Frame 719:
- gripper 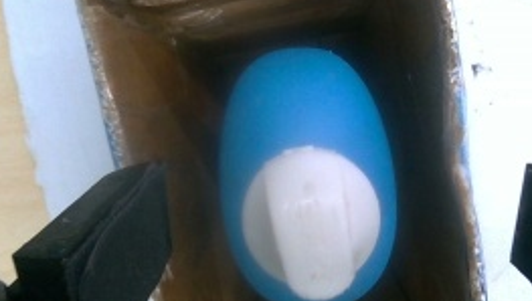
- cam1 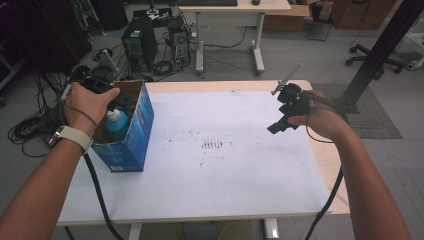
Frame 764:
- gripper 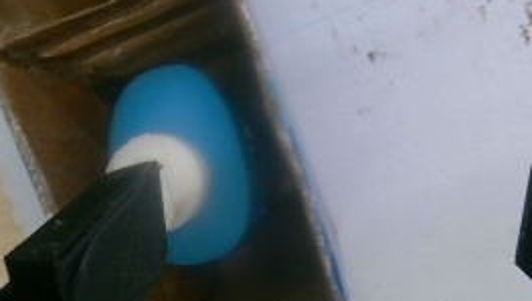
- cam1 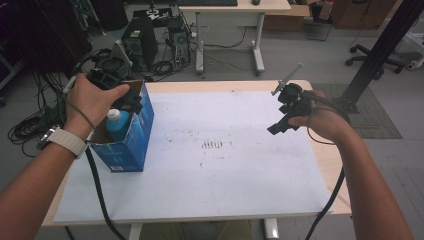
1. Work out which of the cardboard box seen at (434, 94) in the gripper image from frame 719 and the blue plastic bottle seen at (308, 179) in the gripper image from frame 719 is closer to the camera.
the blue plastic bottle
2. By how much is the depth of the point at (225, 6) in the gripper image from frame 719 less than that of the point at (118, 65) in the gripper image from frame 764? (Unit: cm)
7.3 cm
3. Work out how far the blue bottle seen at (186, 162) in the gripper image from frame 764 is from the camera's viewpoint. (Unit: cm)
15.2 cm
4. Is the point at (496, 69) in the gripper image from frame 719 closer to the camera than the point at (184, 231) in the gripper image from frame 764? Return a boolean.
false
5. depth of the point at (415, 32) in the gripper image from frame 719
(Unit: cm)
14.2 cm
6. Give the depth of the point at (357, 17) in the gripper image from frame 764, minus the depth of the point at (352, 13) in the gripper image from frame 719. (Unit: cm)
11.1 cm
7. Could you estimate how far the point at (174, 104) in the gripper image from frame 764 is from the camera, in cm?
17.5 cm
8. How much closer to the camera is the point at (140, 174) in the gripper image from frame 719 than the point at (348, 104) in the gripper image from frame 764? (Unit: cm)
23.8 cm
